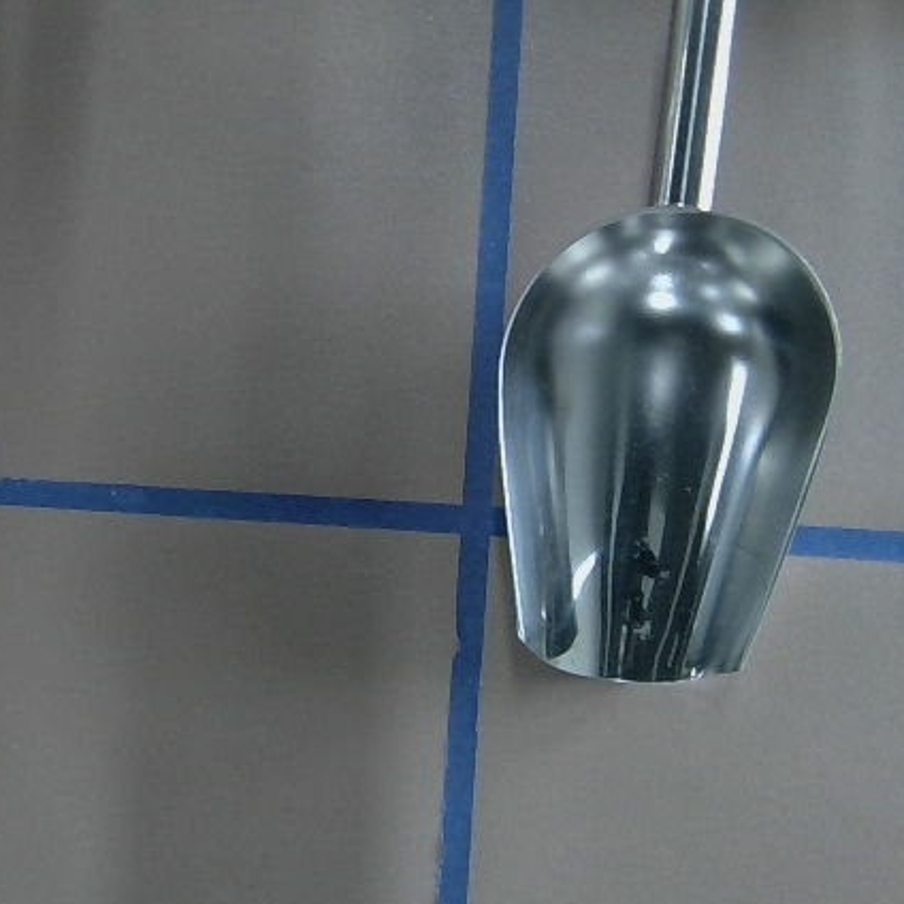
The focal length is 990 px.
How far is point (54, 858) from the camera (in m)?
0.343
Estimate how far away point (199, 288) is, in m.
0.349
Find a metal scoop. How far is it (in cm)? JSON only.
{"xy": [666, 463], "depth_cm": 30.1}
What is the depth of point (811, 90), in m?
0.330
